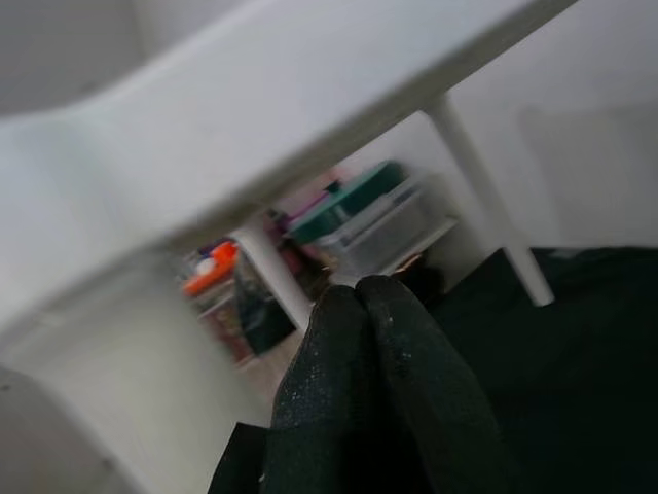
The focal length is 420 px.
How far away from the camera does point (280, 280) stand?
604 millimetres

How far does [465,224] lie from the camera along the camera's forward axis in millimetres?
948

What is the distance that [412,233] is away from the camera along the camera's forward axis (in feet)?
3.036

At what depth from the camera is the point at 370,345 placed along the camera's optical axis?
0.237ft

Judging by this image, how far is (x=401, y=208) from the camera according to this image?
907mm

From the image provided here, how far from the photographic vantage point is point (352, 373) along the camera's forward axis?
6.5 centimetres

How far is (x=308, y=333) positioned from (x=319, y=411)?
2.0cm

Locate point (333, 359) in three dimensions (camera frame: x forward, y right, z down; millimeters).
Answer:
(67, 0, 18)

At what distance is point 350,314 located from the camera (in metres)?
0.079

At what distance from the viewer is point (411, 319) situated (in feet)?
0.244

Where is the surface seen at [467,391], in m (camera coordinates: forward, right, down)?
(0.062, 0.020, 0.021)

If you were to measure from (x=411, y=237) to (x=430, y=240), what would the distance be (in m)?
0.041

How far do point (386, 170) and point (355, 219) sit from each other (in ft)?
0.454

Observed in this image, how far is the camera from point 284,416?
0.061 meters

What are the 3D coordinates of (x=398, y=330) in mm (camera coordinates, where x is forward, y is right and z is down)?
(71, 11, 14)
